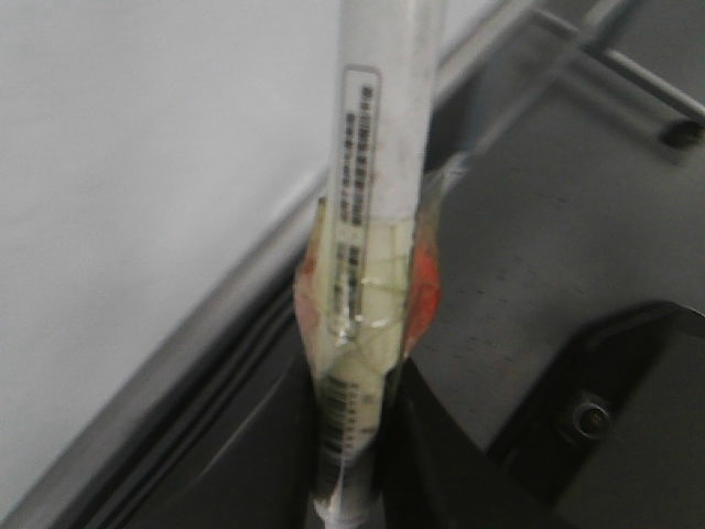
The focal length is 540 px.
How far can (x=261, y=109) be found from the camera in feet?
0.70

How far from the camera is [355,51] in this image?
0.07 meters

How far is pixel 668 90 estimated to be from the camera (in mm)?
1024

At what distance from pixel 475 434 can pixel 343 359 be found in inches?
38.74

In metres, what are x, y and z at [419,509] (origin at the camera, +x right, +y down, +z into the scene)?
(0.009, 0.036, 0.074)

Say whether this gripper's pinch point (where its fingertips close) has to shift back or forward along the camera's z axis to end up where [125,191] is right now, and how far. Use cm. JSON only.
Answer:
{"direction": "forward", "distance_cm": 7.8}

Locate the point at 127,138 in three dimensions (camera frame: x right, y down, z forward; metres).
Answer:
(-0.077, -0.036, 0.187)

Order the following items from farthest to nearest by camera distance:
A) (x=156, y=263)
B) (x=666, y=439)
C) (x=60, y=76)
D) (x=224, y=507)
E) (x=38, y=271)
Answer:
(x=666, y=439) > (x=156, y=263) > (x=38, y=271) > (x=60, y=76) > (x=224, y=507)

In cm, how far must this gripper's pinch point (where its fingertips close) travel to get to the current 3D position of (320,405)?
2.5

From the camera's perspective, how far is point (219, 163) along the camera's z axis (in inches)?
8.38

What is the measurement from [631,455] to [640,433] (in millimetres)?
33

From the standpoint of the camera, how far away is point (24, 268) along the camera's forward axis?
18.6 centimetres

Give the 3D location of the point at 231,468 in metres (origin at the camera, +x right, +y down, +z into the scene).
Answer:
(-0.016, 0.030, 0.073)

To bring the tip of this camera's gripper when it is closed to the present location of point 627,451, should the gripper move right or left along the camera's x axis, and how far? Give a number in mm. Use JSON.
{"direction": "right", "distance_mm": 370}

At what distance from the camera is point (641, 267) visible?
102.9 centimetres

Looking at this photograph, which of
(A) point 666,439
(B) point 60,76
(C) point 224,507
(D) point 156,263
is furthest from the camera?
(A) point 666,439

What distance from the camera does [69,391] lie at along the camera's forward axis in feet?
0.71

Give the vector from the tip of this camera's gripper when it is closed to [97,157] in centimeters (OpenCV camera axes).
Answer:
(-8.5, -6.2, 6.8)

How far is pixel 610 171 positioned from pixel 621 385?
452 millimetres

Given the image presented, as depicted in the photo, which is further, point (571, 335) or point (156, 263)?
point (571, 335)

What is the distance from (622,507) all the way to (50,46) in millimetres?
793

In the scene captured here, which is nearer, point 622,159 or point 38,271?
point 38,271

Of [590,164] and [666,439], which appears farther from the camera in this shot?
[590,164]

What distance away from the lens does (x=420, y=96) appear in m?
0.07

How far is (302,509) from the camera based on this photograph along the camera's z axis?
2.96 inches

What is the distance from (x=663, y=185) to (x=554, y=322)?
1.141 ft

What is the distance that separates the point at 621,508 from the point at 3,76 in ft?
2.62
